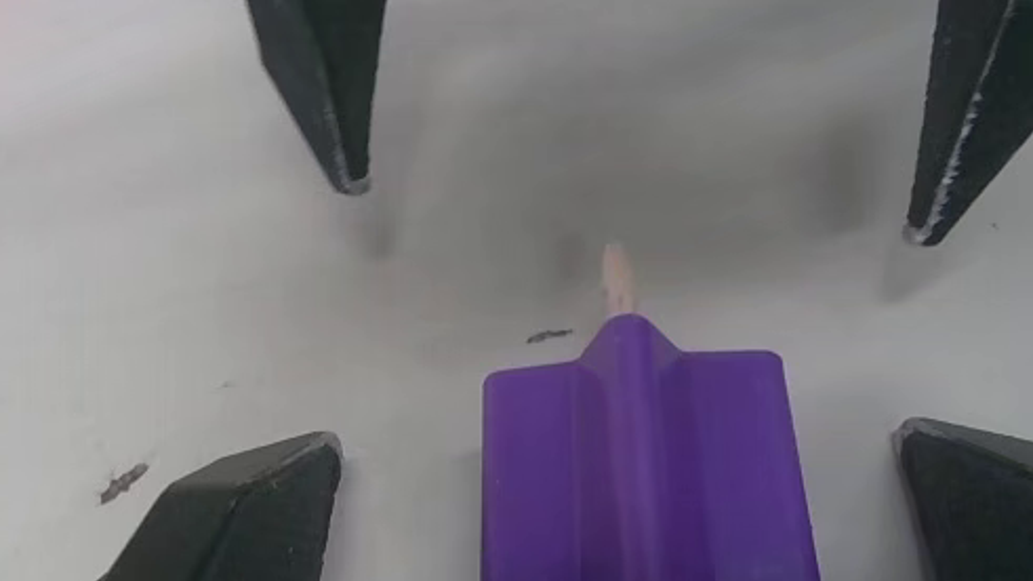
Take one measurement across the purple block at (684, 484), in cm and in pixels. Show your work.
True span ≈ 3.1 cm
Opposite edges: (484, 484), (800, 484)
Apparent span = 800 - 484 = 316 px
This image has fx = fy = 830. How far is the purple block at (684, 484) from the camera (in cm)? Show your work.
Distance = focal length · true span / apparent span = 830 · 3.1 / 316 = 8.1 cm
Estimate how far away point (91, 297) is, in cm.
12.8
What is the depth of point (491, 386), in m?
0.091
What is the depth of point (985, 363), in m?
0.105
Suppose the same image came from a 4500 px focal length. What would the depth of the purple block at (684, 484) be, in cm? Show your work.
Distance = focal length · true span / apparent span = 4500 · 3.1 / 316 = 44.1 cm
